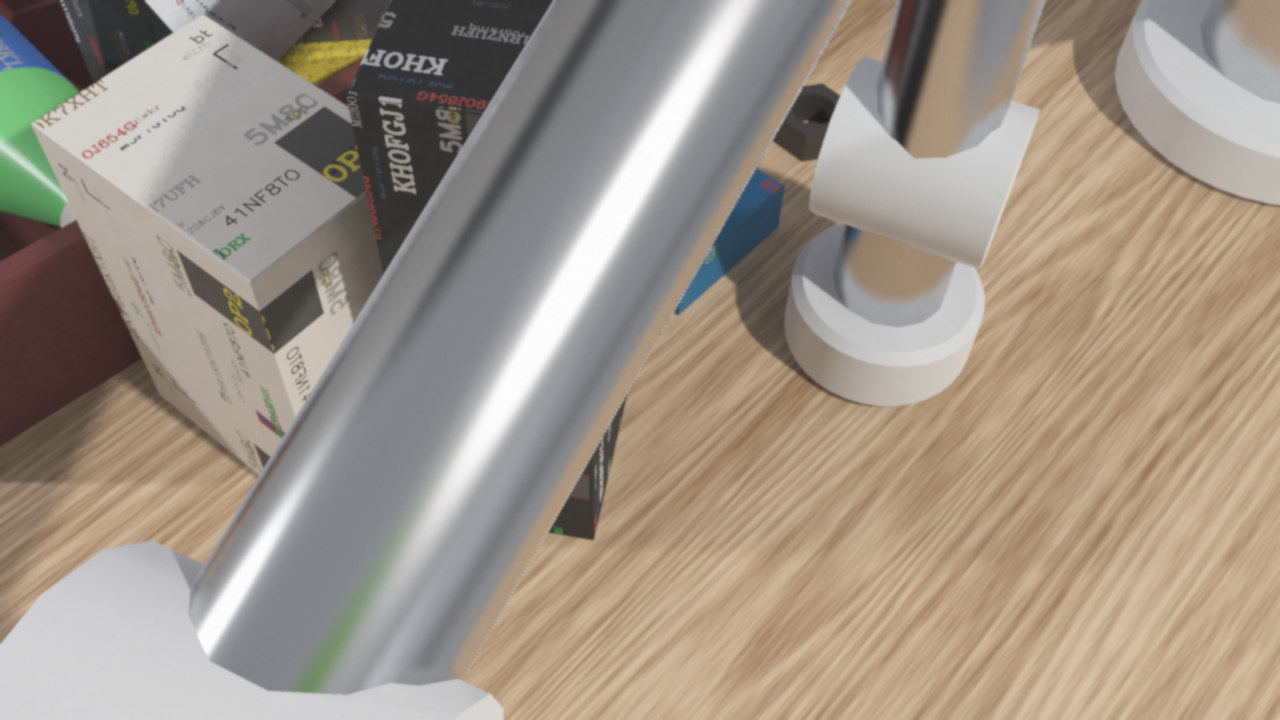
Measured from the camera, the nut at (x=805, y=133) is 60cm away.
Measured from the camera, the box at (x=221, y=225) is 39cm away.
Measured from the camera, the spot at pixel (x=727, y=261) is 57cm away.
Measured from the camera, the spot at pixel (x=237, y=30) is 55cm away.
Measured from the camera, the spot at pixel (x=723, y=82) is 21cm away.
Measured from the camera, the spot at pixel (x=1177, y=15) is 63cm away.
